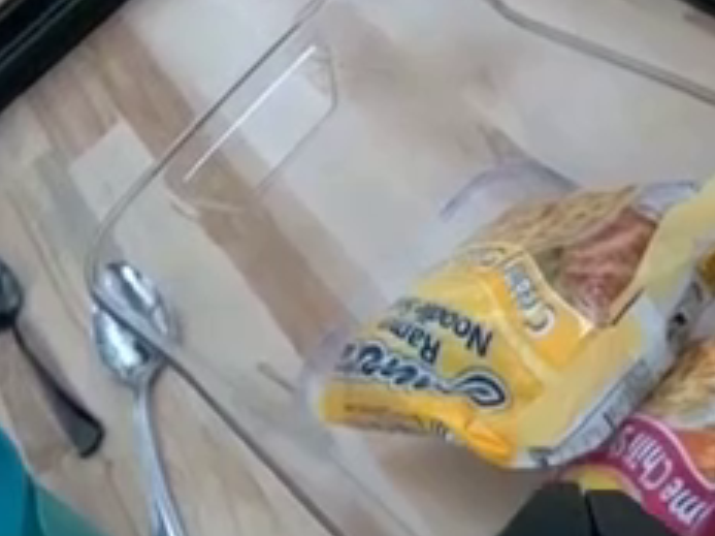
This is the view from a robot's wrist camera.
As seen in the photo, which lies farther from the camera: the point at <509, 447> or the point at <187, 209>? The point at <187, 209>
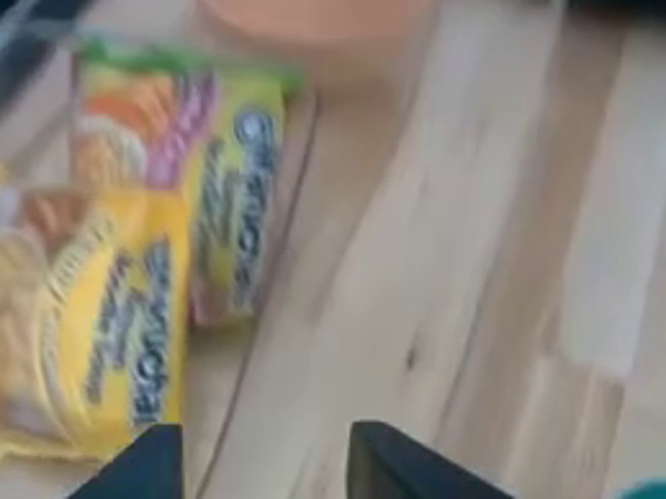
As seen in the photo, which lies farther from the camera: the point at <219, 268> or the point at <132, 309>? The point at <219, 268>
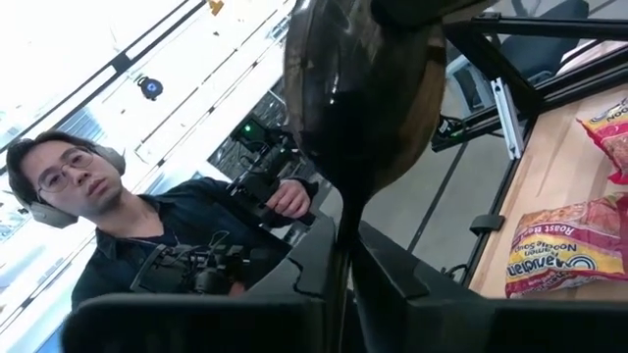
As seen in the photo, which lies farther from the camera: the point at <58, 29> or the point at <340, 231>? The point at <58, 29>
